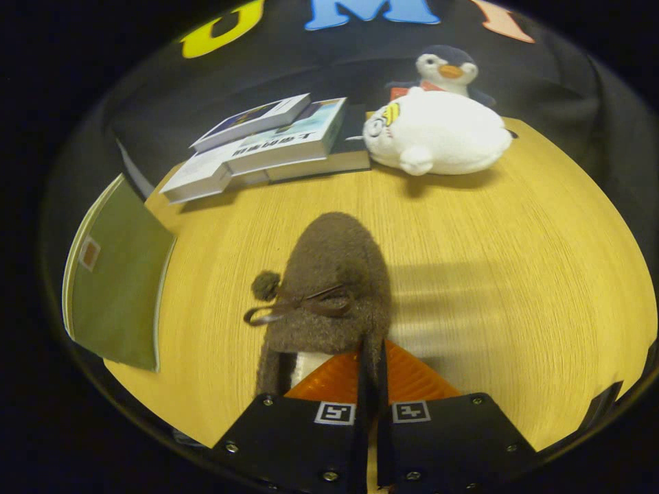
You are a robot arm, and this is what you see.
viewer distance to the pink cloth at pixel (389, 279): No pink cloth in view.
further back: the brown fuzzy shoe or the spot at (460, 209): The spot at (460, 209).
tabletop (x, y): (512, 275)
